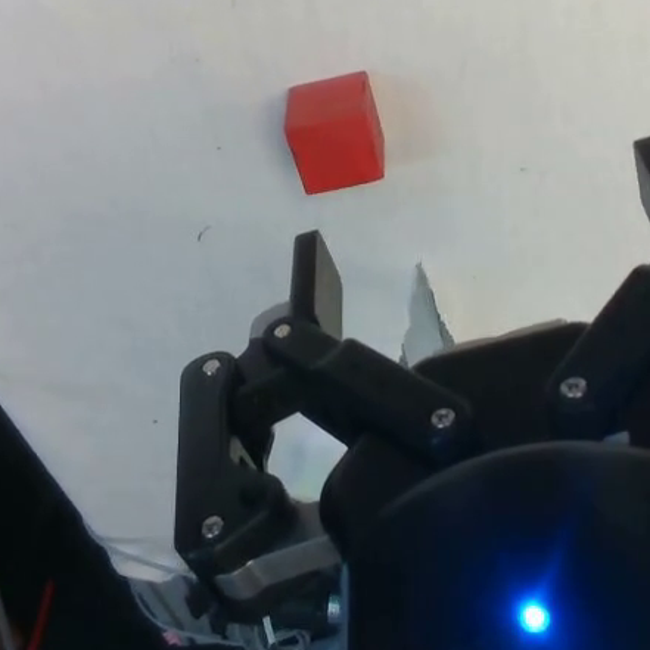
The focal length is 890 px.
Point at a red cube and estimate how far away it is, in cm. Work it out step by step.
Position in the image: (332, 123)
Edge pixels: (322, 80), (345, 186)
Apparent size = √((345 - 322)² + (186 - 80)²) = 108 px
Physical size ≈ 6.6 cm
Distance = focal length · physical size / apparent size = 890 · 6.6 / 108 = 54.4 cm
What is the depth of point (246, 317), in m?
0.686
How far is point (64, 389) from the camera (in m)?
0.748
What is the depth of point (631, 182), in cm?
59.8
